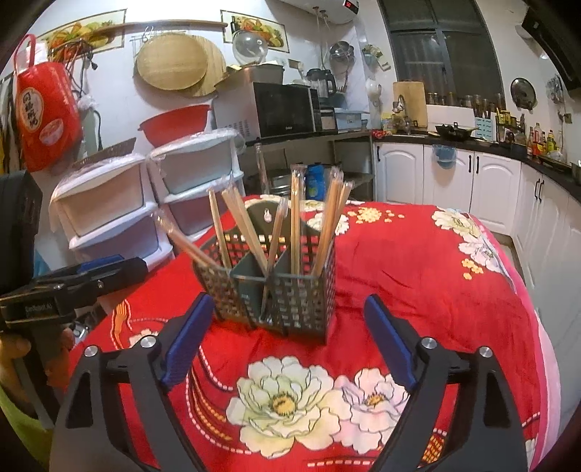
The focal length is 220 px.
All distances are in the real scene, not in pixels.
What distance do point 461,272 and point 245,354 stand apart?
371mm

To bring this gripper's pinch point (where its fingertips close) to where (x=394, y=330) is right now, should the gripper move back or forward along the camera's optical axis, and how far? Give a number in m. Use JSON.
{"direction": "back", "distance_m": 0.050}

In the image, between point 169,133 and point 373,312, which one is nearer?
point 373,312

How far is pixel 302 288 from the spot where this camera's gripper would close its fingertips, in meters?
0.108

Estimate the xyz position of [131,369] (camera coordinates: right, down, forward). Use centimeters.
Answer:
(-5.4, 4.5, 5.2)

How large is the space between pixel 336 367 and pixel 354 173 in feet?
5.606

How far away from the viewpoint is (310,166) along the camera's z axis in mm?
1162

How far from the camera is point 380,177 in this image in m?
1.677

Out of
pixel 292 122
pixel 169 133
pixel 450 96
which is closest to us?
pixel 169 133

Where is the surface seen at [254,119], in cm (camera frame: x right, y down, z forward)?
(-14.1, -49.2, 81.8)

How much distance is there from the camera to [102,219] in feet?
1.689

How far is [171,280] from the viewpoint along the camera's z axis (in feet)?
1.421

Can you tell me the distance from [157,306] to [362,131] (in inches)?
64.58

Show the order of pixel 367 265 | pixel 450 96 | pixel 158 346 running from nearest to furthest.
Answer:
pixel 158 346, pixel 367 265, pixel 450 96

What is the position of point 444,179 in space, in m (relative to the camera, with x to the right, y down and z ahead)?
(1.155, -0.437, 1.317)

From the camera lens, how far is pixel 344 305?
308mm

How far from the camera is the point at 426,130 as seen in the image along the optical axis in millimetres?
1615

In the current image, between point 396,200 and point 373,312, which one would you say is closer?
point 373,312

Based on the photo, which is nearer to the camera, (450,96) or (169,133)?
(169,133)

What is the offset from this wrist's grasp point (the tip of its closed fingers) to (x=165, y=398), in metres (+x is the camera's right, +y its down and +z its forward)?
(-0.038, 0.012, -0.082)

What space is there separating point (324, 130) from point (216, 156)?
68.7 centimetres

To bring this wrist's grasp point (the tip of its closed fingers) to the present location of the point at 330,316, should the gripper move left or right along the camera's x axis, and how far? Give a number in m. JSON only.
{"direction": "right", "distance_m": 0.055}

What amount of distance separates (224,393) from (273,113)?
97.4 centimetres

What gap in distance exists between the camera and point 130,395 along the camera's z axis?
187 millimetres

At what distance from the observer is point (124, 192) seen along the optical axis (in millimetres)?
550

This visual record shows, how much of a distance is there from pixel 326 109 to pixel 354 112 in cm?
43.5

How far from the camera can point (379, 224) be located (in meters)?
0.497
